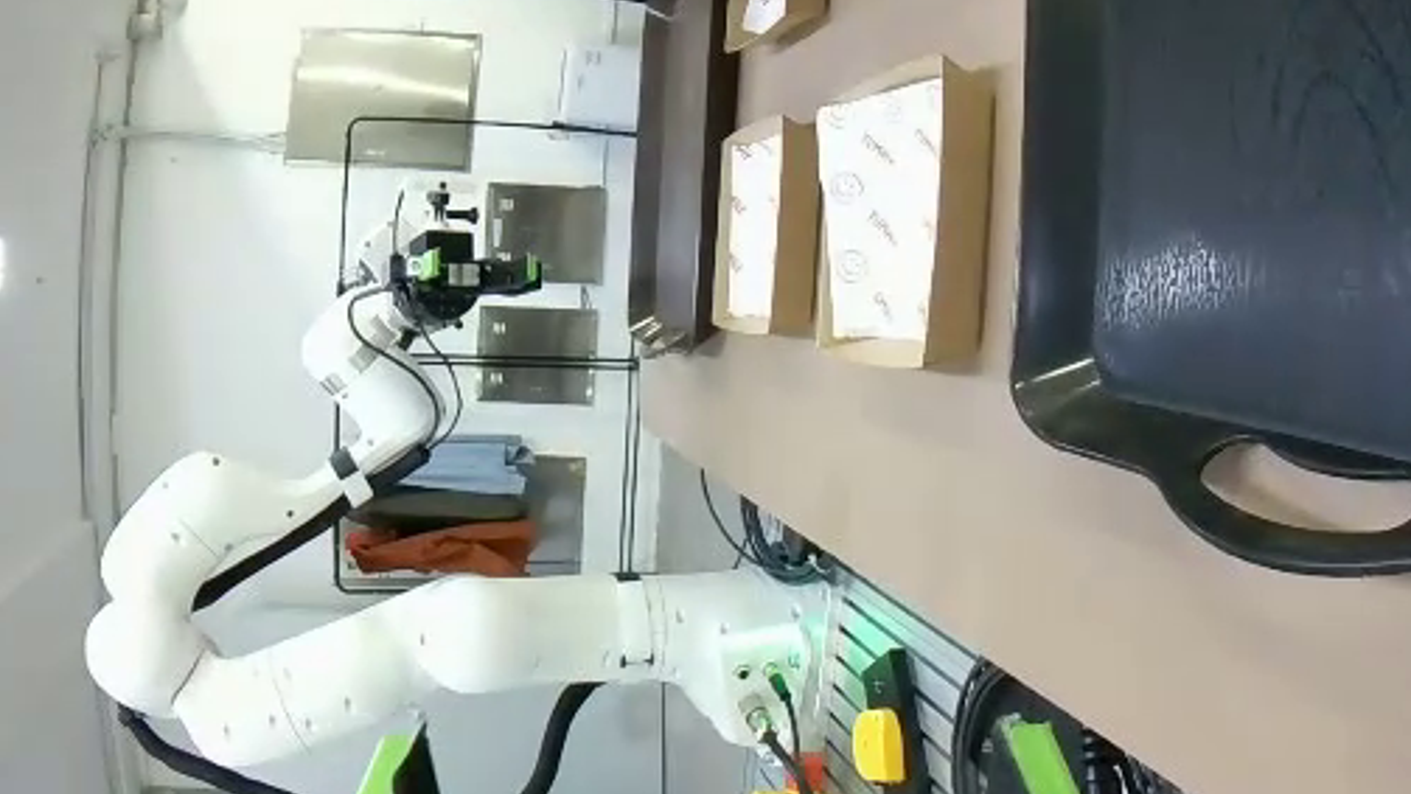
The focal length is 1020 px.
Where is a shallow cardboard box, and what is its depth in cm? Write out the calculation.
Position in the image: (795, 225)
Edges: (764, 333), (774, 117)
Apparent span = sqrt((774 - 764)**2 + (333 - 117)**2) = 216 px
Physical span ~ 14.7 cm
Distance from the camera = focal length * physical span / apparent span = 1020 * 14.7 / 216 = 69.4 cm
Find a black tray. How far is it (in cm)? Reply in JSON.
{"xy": [1300, 245], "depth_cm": 26.0}
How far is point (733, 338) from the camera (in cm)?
80.7
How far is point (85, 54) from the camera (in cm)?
329.3
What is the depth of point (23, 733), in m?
2.981
